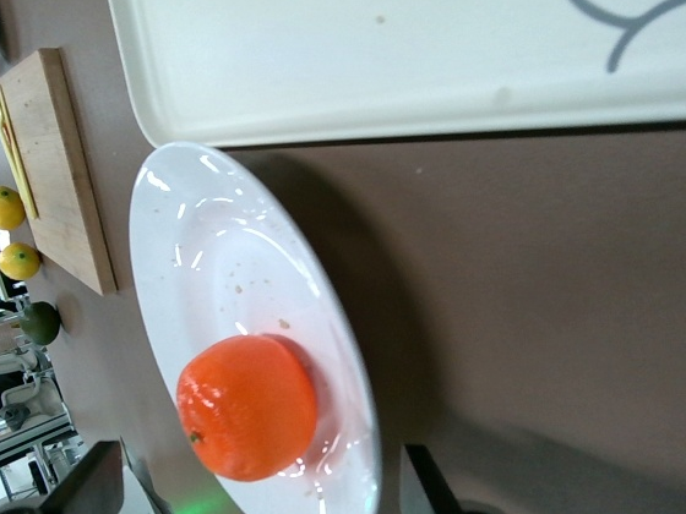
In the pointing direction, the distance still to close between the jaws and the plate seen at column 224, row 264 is 11.2 centimetres.
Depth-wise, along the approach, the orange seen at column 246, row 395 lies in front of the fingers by 5.2 centimetres.
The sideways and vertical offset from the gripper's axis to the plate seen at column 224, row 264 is 2.9 centimetres left and 5.7 centimetres up.
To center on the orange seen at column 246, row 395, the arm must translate left.
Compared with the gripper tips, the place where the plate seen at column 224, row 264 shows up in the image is higher.
